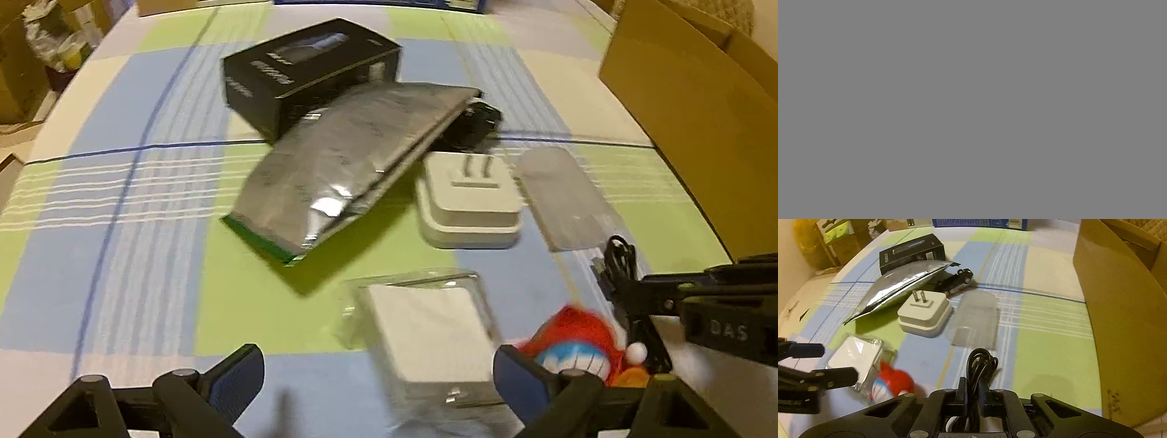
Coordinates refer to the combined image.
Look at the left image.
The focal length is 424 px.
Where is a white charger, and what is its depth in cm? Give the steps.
Position in the image: (468, 204)
Edge pixels: (417, 201), (522, 201)
Span in the image = 522 - 417 = 105 px
Actual span: about 6.5 cm
Distance from the camera = focal length * actual span / span in the image = 424 * 6.5 / 105 = 26.2 cm
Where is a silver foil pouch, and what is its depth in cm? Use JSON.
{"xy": [335, 173], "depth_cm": 22.7}
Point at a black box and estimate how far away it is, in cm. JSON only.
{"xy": [309, 62], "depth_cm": 29.3}
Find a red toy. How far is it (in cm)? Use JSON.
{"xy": [579, 343], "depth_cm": 17.3}
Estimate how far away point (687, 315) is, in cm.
15.2
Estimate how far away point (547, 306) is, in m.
0.23
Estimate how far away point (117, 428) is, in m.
0.07
